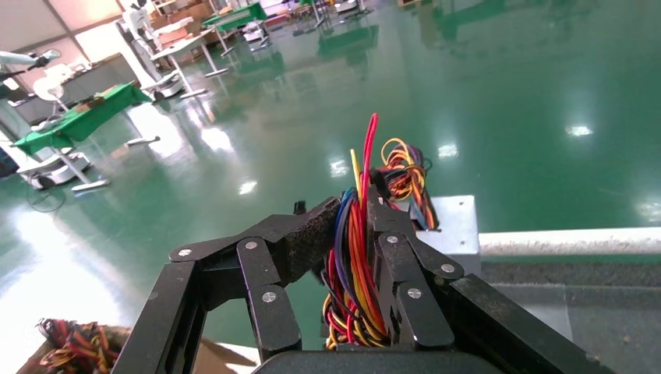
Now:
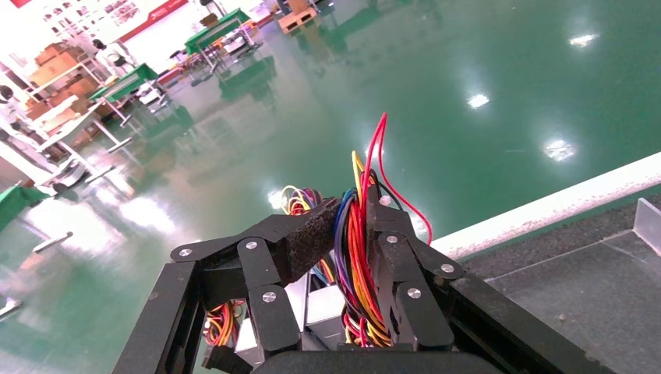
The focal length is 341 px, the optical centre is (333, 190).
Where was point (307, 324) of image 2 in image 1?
hidden
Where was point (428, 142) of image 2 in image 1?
[514, 155]
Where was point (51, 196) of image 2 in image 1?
[151, 101]
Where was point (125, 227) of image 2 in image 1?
[199, 148]
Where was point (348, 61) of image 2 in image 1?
[456, 50]
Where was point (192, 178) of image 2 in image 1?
[269, 122]
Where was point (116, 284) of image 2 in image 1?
[185, 193]
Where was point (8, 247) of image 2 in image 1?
[107, 134]
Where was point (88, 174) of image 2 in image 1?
[184, 91]
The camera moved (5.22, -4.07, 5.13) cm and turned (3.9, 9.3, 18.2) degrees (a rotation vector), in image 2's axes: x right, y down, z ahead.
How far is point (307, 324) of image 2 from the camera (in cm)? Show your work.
Match in image 1: hidden, so can't triangulate
Depth ≈ 26.9 cm
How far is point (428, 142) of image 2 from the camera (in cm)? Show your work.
Match in image 1: (514, 155)
Lens distortion: small
Without the rotation = (514, 155) rotated by (-3.9, -9.3, -18.2) degrees = (433, 137)
Parallax in x = 433 - 428 = 5 px, too small to triangulate
Depth ≈ 206.3 cm
